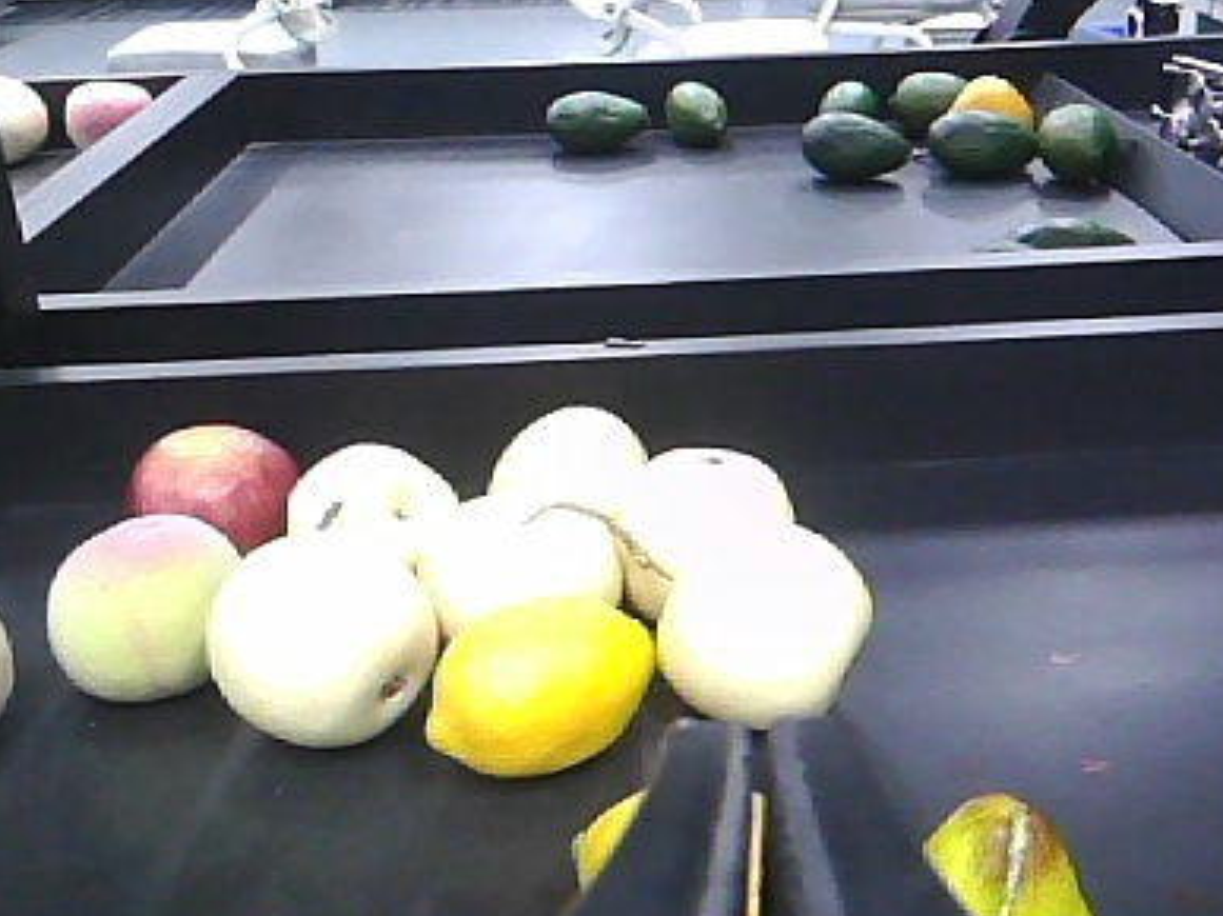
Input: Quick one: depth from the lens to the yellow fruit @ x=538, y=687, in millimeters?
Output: about 574 millimeters
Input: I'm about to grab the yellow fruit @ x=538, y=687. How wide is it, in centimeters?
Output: about 8.0 centimeters
